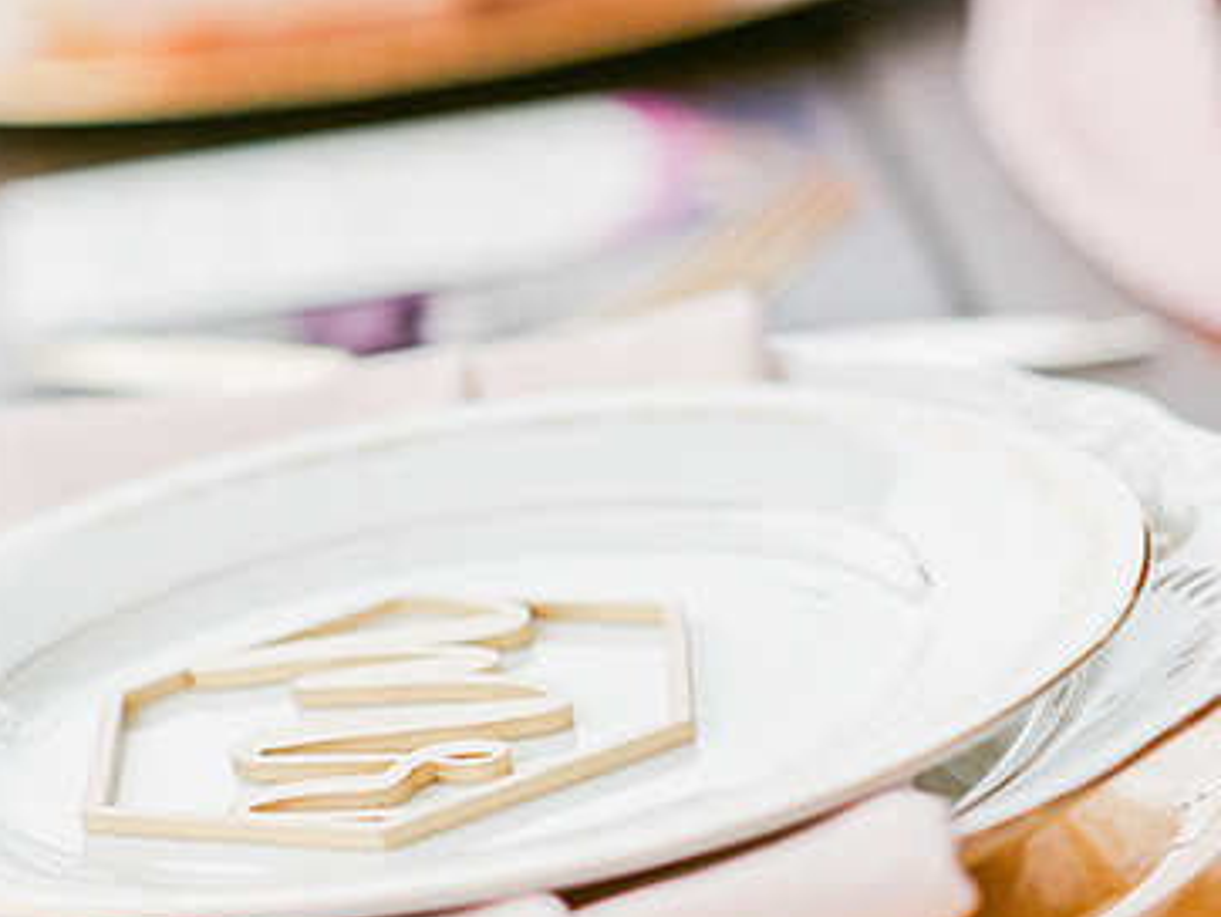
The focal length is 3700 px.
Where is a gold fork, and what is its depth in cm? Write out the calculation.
Pixel: (740, 244)
Opposite edges: (571, 325), (851, 187)
Span in pixels = sqrt((851 - 571)**2 + (325 - 187)**2) = 312 px
Real span ~ 6.3 cm
Depth = focal length * real span / span in pixels = 3700 * 6.3 / 312 = 74.7 cm
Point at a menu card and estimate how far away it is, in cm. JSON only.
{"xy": [376, 220], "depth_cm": 79.0}
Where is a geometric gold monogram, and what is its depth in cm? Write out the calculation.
Pixel: (392, 719)
Opposite edges: (89, 780), (689, 665)
Span in pixels = sqrt((689 - 89)**2 + (780 - 665)**2) = 611 px
Real span ~ 8.3 cm
Depth = focal length * real span / span in pixels = 3700 * 8.3 / 611 = 50.3 cm
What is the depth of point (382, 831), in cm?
48.1
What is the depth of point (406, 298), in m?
0.74
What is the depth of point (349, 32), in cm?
87.9
